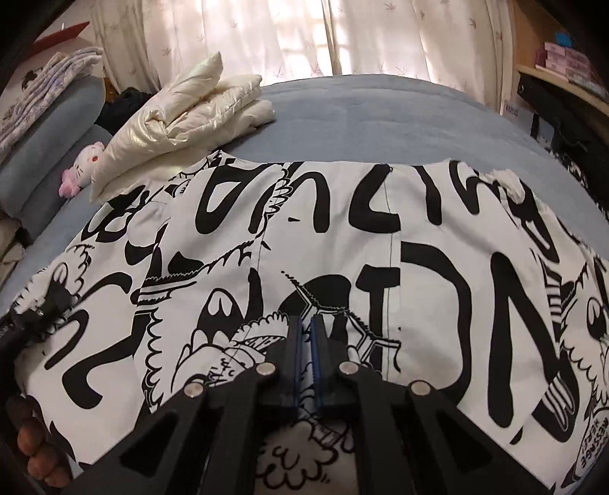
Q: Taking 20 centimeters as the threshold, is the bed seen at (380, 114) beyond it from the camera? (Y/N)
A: Y.
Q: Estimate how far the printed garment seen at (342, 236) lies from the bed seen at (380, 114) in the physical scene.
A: Around 36.9 centimeters.
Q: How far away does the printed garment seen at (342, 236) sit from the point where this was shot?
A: Maybe 14.6 centimeters.
